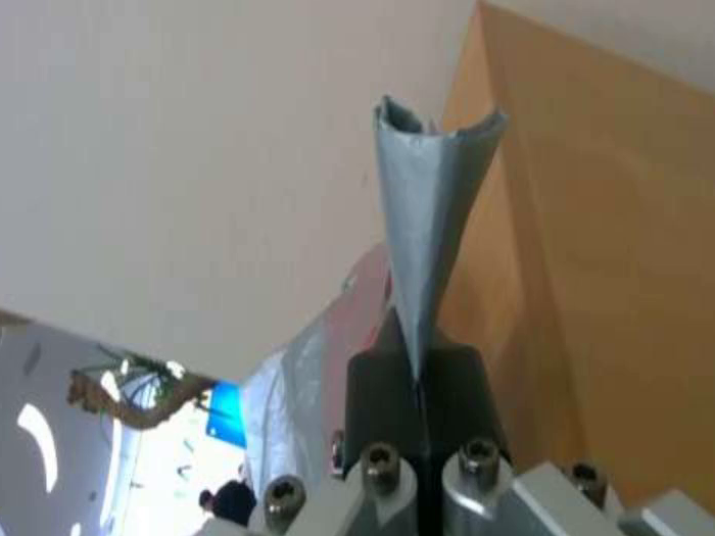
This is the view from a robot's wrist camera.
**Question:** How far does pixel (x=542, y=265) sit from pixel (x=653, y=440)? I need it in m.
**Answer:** Approximately 0.059 m.

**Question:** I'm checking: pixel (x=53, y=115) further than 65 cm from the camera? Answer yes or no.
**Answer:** No.

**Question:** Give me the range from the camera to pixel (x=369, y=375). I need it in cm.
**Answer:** Approximately 12.0 cm.

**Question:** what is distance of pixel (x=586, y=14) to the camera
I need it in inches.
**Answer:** Approximately 15.2 in.

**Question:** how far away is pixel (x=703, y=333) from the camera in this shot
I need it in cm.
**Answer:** Approximately 18.4 cm.

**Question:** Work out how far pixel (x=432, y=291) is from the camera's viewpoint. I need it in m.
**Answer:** Approximately 0.113 m.

